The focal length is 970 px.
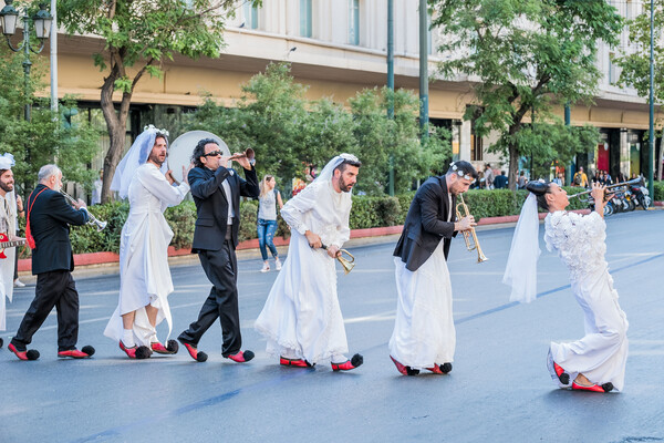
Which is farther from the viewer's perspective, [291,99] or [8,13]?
[291,99]

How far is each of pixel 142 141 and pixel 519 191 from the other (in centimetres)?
2845

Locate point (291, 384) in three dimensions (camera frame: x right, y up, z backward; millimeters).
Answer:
(-326, -1318, -7809)

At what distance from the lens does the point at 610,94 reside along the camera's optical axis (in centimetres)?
4975

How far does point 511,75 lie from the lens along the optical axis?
3356 cm

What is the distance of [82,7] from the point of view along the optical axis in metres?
21.2

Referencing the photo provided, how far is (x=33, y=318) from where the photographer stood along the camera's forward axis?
29.9ft

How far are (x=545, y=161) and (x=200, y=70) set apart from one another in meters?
13.2

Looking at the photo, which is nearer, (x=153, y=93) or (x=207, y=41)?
(x=207, y=41)

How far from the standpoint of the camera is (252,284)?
51.0 feet

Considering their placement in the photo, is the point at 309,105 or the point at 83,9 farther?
the point at 309,105

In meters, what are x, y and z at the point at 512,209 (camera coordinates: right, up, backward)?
(6.54, 0.42, -34.94)

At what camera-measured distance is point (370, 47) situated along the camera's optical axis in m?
36.6

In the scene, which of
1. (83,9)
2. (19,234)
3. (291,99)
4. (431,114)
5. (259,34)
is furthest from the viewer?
(431,114)

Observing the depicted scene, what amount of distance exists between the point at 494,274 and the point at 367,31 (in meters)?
21.9

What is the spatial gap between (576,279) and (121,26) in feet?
53.6

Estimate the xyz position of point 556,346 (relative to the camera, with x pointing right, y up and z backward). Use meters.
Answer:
(1.73, -0.96, -7.45)

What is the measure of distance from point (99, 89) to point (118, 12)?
683 centimetres

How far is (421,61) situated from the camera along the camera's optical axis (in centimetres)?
2934

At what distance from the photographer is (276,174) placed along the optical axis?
85.0ft

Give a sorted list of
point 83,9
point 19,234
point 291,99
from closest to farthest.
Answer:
point 19,234, point 83,9, point 291,99

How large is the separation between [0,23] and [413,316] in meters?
16.6

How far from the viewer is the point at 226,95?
32000 mm
